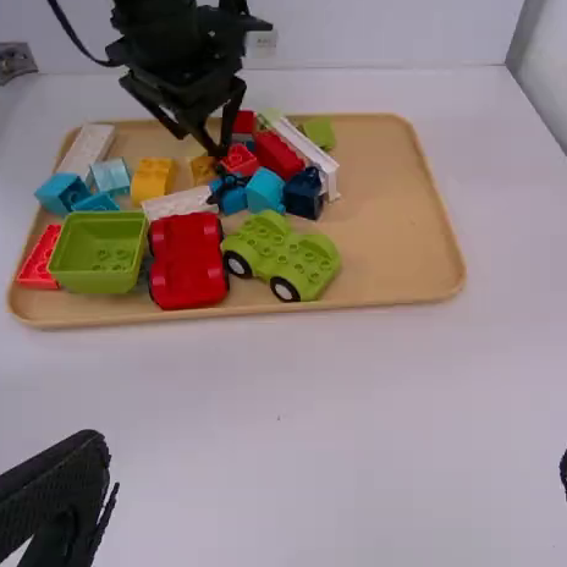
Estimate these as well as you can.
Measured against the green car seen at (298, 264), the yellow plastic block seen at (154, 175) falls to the left in the image.
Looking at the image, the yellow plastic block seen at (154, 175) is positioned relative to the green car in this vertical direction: up.
